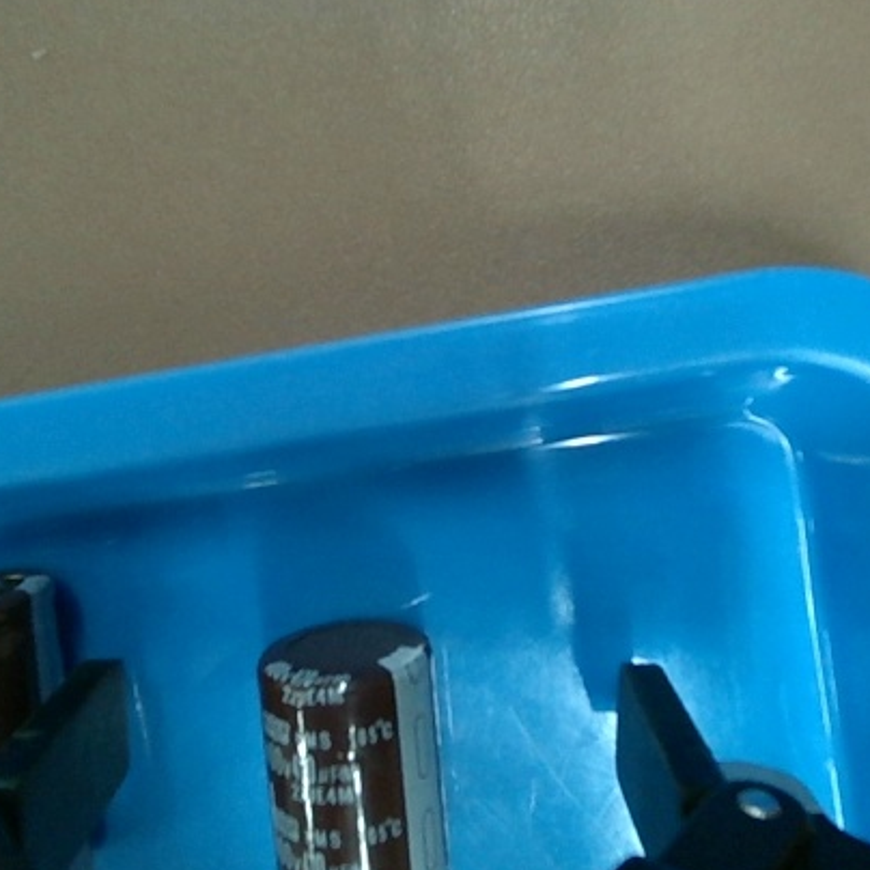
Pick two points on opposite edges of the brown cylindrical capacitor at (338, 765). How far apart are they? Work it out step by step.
Actual size ~ 2.7 cm
Endpoints: (270, 771), (436, 757)
Apparent size = sqrt((436 - 270)**2 + (771 - 757)**2) = 167 px
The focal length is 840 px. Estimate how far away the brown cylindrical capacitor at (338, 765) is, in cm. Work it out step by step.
Distance from the camera = focal length * actual size / apparent size = 840 * 2.7 / 167 = 13.6 cm
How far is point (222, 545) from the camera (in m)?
0.158
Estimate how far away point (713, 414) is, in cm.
14.9
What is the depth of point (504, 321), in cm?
12.2
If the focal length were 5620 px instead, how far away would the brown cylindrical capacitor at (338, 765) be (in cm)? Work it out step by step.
Distance from the camera = focal length * actual size / apparent size = 5620 * 2.7 / 167 = 90.9 cm
